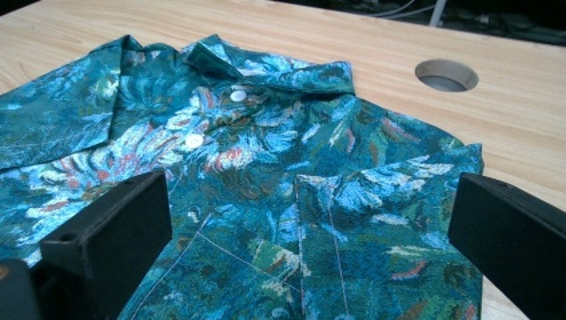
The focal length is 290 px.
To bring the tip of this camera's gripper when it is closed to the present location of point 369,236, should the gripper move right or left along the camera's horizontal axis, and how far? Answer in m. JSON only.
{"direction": "right", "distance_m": 0.036}

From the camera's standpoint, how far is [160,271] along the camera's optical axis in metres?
0.15

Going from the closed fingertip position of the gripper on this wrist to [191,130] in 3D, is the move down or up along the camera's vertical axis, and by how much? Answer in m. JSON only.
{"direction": "up", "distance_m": 0.028}

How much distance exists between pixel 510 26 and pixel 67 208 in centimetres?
199.5

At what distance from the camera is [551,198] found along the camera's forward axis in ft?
0.54

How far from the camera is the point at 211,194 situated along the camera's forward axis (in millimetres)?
176

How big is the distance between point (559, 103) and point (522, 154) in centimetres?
7.1

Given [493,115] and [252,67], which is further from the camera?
[252,67]

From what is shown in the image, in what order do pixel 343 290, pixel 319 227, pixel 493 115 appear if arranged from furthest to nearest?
pixel 493 115 > pixel 319 227 > pixel 343 290

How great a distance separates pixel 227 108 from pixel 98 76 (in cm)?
12.5

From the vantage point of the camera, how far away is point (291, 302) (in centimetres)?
13.3

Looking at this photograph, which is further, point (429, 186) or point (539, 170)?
point (539, 170)

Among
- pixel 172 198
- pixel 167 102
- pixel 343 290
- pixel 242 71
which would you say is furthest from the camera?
pixel 242 71

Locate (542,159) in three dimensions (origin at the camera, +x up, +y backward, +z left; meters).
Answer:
(0.000, -0.182, -0.165)

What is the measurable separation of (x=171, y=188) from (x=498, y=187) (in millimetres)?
164

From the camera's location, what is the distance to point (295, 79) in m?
0.23

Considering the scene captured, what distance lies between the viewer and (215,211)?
0.553ft

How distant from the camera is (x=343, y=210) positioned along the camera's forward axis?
0.530ft

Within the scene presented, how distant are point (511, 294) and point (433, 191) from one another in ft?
0.28

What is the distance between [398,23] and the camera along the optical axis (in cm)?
31.2

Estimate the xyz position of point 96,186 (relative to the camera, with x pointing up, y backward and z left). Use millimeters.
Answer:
(-17, -187, 120)

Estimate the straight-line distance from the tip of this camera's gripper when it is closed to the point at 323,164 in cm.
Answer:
7.8

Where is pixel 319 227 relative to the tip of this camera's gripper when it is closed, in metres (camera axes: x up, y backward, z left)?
(-0.029, -0.042, -0.011)

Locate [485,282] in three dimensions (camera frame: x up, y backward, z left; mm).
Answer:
(-57, -135, -95)

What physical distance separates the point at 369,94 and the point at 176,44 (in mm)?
211

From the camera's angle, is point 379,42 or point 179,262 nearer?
point 179,262

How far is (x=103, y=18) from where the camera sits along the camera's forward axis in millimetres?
371
